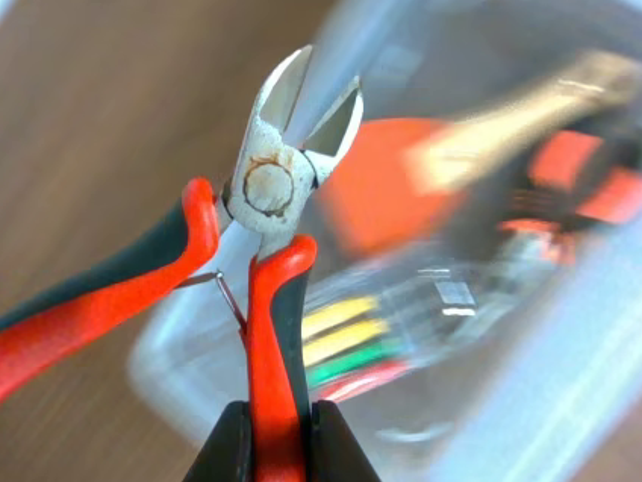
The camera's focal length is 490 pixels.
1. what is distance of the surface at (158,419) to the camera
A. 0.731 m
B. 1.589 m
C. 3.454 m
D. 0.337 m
D
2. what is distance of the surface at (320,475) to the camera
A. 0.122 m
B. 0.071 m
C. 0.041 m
B
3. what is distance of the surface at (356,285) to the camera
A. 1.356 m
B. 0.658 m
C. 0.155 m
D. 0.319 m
D
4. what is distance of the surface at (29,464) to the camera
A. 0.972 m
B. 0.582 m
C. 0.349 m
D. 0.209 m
C
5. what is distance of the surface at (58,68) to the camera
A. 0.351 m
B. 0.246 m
A
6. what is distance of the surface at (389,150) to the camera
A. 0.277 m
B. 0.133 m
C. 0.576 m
A
